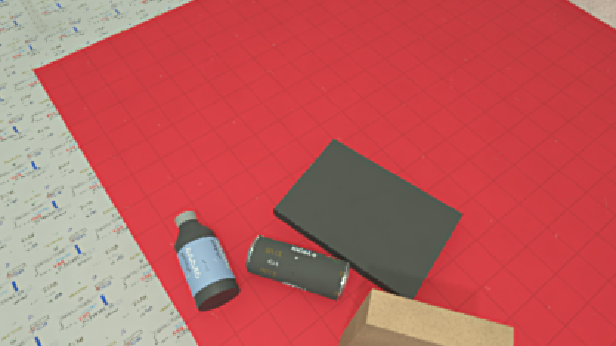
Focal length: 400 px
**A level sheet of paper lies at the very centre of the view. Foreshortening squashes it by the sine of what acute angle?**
Around 58°.

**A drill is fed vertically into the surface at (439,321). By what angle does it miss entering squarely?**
Around 0°.

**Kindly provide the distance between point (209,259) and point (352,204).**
Around 22.1 cm.

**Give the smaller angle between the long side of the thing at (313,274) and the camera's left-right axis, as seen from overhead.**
Around 17°.

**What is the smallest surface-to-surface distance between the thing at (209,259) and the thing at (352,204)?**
Around 9.1 cm.

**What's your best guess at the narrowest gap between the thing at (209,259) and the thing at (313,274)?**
Around 1.8 cm.

